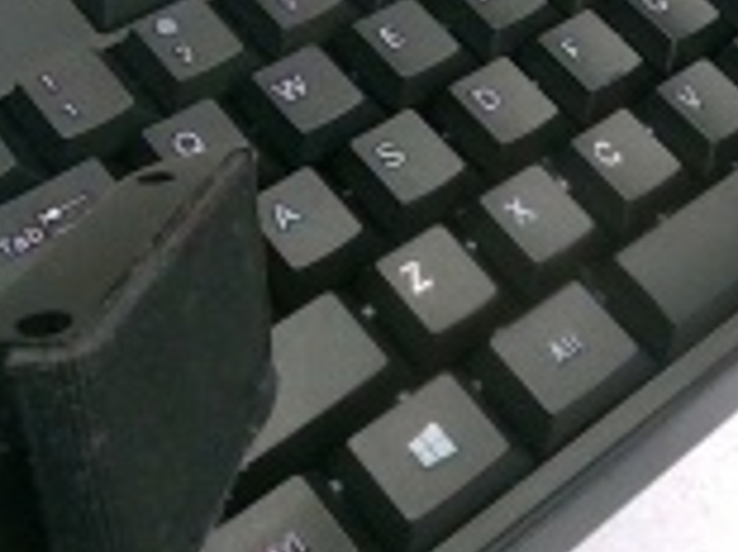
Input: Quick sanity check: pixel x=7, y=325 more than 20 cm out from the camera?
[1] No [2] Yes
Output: [1] No
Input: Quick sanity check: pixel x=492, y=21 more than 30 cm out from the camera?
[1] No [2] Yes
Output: [1] No
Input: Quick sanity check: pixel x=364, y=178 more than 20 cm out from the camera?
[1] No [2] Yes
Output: [1] No
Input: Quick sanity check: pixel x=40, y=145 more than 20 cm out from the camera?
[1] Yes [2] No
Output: [2] No
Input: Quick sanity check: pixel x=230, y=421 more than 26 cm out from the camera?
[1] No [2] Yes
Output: [1] No
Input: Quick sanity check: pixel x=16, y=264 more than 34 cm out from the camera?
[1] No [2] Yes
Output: [1] No
